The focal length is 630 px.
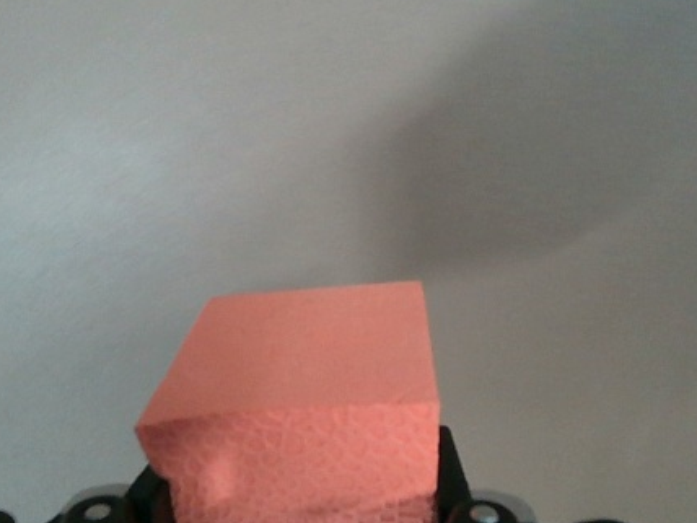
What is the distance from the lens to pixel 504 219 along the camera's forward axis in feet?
0.90

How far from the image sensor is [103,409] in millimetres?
302

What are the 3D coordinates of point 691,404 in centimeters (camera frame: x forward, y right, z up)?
(30.6, 16.6, -6.9)

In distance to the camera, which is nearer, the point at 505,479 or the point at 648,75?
the point at 648,75

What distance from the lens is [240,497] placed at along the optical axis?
5.01 inches

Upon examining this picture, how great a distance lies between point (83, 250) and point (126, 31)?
9.5 cm

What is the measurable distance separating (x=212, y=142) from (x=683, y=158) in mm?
199

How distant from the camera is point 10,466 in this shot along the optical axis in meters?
0.31

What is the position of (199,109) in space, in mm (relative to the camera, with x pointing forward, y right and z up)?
(256, -61, 62)

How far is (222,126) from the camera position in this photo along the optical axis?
0.848 feet

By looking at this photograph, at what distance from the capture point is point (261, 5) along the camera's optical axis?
24.3 centimetres

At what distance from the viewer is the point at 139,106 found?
0.26 metres

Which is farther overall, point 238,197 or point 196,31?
point 238,197

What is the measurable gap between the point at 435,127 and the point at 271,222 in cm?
8.0

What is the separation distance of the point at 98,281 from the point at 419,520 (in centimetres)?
20.3

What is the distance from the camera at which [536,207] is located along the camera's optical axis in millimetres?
272

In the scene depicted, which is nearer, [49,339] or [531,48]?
[531,48]
